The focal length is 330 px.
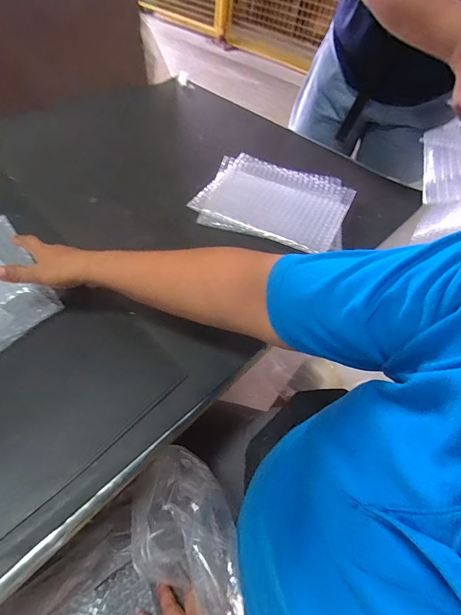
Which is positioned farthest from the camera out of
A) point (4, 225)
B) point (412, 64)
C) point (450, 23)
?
point (412, 64)

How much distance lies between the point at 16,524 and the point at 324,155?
2.839 ft

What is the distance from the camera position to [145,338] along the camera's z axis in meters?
0.427

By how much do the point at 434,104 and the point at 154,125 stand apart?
60.8cm

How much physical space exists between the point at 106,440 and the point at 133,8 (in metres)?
1.030

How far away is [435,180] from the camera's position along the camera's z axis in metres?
0.529

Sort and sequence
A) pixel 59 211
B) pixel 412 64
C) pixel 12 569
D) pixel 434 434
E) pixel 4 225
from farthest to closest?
1. pixel 412 64
2. pixel 59 211
3. pixel 4 225
4. pixel 12 569
5. pixel 434 434

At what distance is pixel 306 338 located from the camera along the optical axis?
303mm

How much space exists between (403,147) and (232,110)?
43.5 cm

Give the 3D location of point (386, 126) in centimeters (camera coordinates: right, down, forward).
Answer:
(35.2, -41.3, 75.5)

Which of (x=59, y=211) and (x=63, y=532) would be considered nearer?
(x=63, y=532)

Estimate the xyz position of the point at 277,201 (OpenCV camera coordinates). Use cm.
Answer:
(8.6, -20.1, 61.9)

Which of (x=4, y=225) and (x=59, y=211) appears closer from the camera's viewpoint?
(x=4, y=225)

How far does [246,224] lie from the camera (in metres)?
0.558

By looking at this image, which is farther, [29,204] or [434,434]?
[29,204]

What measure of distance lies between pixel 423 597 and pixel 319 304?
0.178 m

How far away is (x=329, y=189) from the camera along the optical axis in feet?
2.201

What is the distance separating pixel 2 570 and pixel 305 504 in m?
0.266

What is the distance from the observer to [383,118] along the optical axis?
745mm

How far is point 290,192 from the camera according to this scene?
0.650 meters

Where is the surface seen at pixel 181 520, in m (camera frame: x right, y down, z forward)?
(-0.051, 0.215, 0.337)

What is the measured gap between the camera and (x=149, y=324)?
1.435 ft

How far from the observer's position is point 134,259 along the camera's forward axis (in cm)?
36.5
